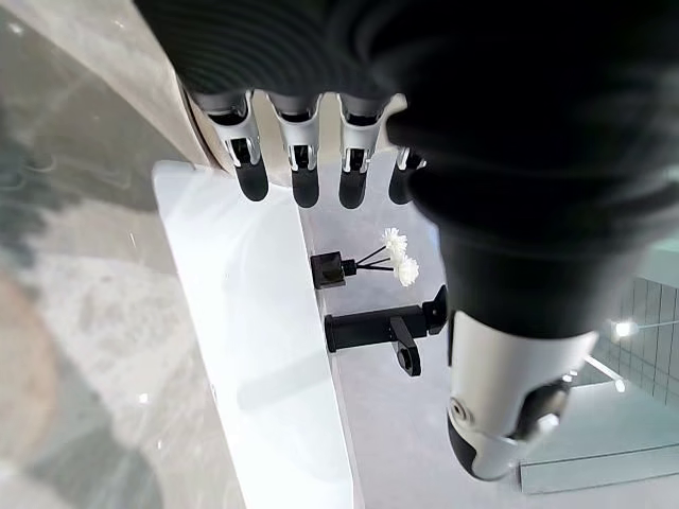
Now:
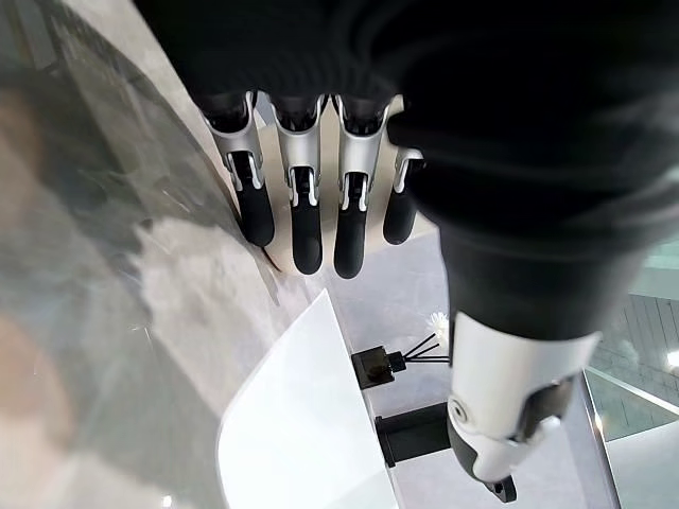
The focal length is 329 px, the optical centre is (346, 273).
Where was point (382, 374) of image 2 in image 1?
[335, 275]
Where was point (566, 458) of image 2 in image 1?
hidden
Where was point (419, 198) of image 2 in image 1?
on the gripper
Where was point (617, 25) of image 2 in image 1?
on the gripper
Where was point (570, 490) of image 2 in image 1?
hidden
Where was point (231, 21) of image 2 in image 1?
on the gripper
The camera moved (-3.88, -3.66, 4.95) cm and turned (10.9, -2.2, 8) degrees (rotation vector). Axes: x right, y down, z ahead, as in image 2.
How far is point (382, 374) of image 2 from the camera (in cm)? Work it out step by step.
Match in image 1: (335, 275)
Lens distortion: small
Without the rotation = (335, 275) rotated by (-10.9, 2.2, -8) degrees = (352, 339)
Disparity in y = 339 - 374 = -35 px
Pixels from centre = 339 - 273 = 66 px
Depth = (focal length * move down - pixels from centre * move ahead) / disparity = (329 * (-3.66) - 66 * 4.95) / (-35) = (-1204.14 - 326.7) / (-35) = -1530.84 / (-35) = 43.7 cm
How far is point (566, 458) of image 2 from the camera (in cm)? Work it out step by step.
Match in image 1: hidden, so can't triangulate
Estimated depth ≈ 50.8 cm
